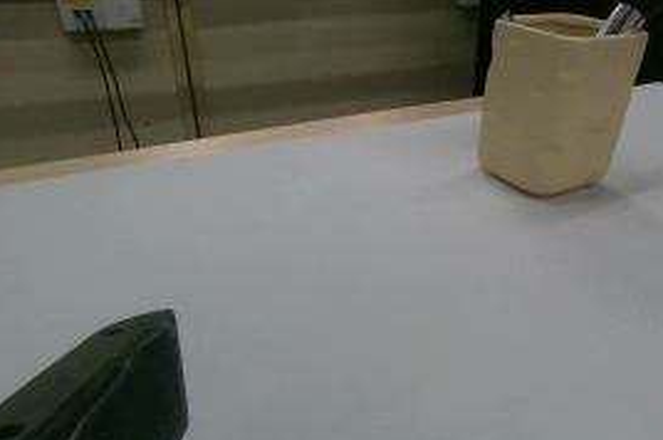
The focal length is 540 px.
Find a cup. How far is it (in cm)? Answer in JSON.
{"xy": [560, 77], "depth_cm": 33.7}
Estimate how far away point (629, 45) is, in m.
0.342
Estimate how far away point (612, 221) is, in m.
0.367
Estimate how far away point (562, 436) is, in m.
0.214
